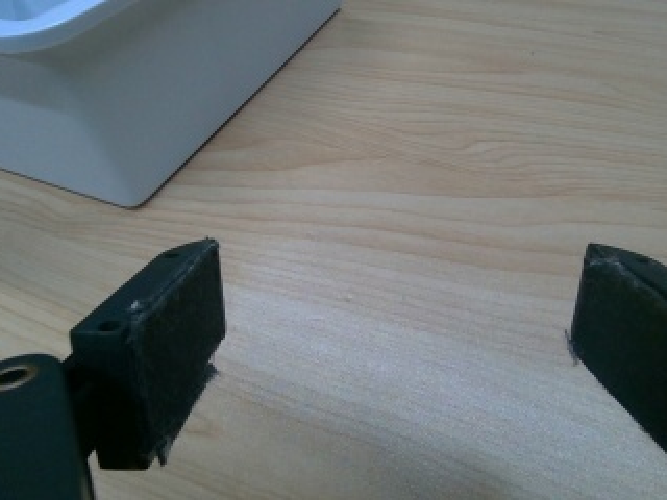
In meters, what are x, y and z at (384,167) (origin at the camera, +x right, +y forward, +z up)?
(0.023, 0.204, 0.037)

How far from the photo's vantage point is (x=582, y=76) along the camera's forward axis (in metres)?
0.244

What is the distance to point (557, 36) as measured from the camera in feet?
0.896

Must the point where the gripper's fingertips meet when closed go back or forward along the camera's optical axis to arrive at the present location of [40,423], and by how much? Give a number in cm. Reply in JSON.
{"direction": "back", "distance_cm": 5.6}

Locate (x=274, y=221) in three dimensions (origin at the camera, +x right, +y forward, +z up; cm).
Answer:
(-2.4, 18.7, 1.1)

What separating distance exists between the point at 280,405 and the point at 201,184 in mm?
110

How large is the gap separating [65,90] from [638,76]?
0.275 m

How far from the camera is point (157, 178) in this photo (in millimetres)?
196

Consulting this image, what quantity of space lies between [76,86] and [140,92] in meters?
0.027

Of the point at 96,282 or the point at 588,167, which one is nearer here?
the point at 96,282

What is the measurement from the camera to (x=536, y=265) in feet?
0.539

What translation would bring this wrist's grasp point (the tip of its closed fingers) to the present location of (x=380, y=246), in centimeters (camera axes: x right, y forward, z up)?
(0.3, 6.3, 0.8)

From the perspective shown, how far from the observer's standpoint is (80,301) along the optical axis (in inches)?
6.64

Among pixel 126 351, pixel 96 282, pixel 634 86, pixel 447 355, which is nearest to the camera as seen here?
pixel 126 351

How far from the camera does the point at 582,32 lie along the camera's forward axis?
0.903 ft

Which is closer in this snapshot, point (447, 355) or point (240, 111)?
point (447, 355)

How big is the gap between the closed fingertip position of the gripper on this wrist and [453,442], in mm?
55

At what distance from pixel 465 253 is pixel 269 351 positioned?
0.081m

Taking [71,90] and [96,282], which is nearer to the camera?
[71,90]

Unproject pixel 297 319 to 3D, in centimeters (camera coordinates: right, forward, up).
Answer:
(-1.2, 15.7, -2.4)

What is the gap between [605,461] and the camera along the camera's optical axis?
0.121 m

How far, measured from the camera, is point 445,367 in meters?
0.142

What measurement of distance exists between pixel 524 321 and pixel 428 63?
0.565 feet

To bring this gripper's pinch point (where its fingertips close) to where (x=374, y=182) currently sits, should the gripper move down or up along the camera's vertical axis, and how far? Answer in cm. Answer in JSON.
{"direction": "up", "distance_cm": 3.6}

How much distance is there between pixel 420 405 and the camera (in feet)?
0.443

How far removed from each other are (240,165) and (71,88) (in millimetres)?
74

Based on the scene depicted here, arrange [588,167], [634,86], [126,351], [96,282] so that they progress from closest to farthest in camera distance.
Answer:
1. [126,351]
2. [96,282]
3. [588,167]
4. [634,86]
